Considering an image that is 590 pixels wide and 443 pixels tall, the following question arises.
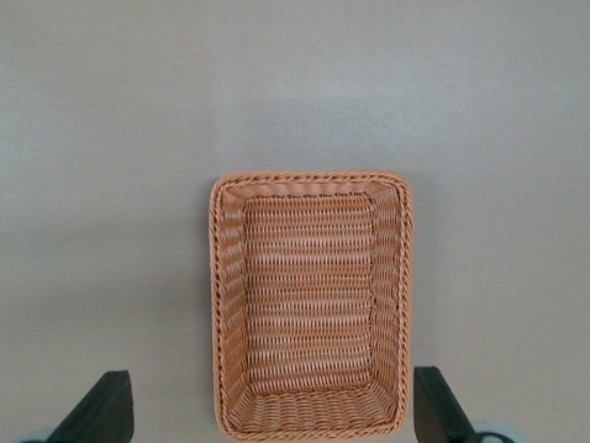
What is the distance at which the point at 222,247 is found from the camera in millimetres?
584

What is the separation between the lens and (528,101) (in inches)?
24.05

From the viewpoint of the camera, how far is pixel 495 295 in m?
0.648

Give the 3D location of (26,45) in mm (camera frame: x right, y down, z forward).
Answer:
(-336, -221, 591)

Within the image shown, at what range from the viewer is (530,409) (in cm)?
67.2

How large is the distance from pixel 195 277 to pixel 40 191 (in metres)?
0.227

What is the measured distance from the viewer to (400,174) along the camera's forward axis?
0.623m

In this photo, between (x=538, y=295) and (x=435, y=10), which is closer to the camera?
(x=435, y=10)

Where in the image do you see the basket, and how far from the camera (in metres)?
(312, 307), 0.646 metres

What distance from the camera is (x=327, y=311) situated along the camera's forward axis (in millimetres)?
647

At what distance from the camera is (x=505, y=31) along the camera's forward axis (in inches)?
23.53

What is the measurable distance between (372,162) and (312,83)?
0.417ft

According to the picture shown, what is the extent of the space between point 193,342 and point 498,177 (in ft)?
1.517

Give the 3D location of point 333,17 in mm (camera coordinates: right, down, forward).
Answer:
(49, -258, 592)

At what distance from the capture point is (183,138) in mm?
611

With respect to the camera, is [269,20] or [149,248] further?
[149,248]

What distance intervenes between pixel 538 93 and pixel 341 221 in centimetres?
30.9
